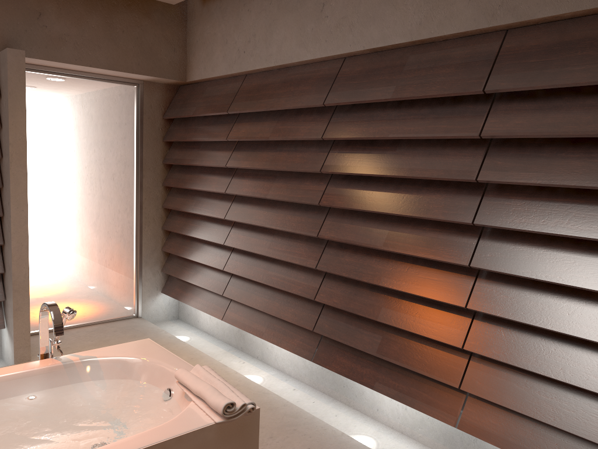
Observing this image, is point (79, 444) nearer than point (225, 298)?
Yes

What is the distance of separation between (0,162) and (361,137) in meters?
2.40

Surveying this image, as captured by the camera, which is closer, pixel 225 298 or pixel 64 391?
pixel 64 391

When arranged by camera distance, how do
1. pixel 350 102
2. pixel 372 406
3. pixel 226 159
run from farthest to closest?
pixel 226 159
pixel 372 406
pixel 350 102

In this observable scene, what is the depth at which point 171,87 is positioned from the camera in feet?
14.5

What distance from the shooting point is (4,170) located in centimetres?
334

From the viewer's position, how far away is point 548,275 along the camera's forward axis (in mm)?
2048

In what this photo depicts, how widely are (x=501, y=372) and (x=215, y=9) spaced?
3.14m

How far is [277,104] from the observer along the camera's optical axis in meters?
3.26

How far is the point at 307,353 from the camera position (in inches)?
124

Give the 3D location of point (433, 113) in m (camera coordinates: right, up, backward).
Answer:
(0.64, 0.53, -2.47)

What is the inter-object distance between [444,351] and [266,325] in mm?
1375

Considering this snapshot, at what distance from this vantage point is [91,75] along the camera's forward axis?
13.0 ft

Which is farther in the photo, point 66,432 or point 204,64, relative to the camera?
point 204,64

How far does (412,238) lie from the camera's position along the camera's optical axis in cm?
257

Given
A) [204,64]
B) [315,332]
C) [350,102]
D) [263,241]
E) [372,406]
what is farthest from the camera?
[204,64]

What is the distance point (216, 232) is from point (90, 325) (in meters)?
1.35

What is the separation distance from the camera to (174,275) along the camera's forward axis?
4.37 metres

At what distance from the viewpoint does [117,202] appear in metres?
4.25

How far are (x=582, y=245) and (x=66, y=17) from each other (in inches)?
137

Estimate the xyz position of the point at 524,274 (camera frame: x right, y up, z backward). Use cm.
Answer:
(92, -20, -211)

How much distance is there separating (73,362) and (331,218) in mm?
1540

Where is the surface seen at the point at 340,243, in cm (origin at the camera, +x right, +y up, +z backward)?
(24, -11, -301)
